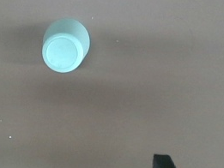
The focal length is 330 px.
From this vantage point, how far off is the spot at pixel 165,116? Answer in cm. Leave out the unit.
57.6
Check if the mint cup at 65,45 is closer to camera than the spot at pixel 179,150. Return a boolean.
true
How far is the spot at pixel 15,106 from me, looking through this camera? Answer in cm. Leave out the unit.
55.4
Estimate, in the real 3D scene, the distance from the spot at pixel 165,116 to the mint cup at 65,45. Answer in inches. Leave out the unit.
9.0
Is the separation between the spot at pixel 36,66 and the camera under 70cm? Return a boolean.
true
